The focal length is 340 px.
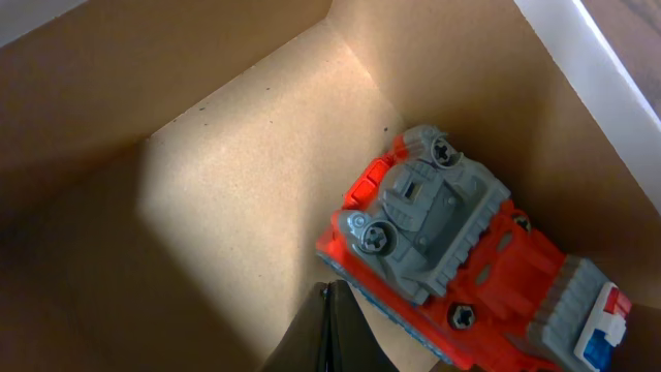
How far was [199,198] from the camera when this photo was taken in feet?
0.507

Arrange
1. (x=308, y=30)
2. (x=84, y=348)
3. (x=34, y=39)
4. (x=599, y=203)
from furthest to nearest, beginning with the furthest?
(x=308, y=30)
(x=84, y=348)
(x=599, y=203)
(x=34, y=39)

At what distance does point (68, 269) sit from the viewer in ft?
0.459

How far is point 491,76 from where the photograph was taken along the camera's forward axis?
4.60 inches

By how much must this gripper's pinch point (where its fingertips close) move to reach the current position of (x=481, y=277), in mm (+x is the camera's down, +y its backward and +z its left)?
(-4, -15, -51)

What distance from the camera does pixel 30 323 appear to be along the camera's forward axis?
0.128 meters

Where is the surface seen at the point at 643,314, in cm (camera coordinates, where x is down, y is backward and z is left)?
(4.8, -12.3, -11.7)

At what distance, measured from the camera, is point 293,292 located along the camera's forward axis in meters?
0.162

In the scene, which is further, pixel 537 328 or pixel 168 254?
pixel 168 254

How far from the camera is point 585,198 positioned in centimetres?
11.8

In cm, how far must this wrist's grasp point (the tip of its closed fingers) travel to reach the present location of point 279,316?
7.4

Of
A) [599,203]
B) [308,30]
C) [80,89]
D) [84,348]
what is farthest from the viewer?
[308,30]

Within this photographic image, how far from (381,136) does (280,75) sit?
0.061m

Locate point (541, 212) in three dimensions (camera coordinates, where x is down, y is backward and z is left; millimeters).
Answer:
(12, -140, -90)

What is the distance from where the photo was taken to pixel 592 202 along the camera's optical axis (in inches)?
4.57

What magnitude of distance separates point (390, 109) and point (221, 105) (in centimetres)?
8.7

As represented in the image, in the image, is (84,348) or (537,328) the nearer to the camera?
(537,328)

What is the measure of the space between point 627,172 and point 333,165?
113 mm

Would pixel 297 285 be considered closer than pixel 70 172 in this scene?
No

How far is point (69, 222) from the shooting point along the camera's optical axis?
0.463ft

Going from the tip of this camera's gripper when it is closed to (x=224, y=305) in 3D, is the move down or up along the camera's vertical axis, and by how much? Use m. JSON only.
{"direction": "down", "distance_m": 0.021}

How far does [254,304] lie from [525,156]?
5.21 inches

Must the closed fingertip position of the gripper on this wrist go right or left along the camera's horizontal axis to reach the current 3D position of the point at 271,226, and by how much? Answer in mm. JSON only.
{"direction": "left", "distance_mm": 27}

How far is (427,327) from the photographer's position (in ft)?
0.383

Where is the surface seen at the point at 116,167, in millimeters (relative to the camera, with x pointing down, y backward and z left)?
(-7, -147, 93)

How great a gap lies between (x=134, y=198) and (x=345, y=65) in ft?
0.396

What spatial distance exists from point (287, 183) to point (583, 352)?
0.126 meters
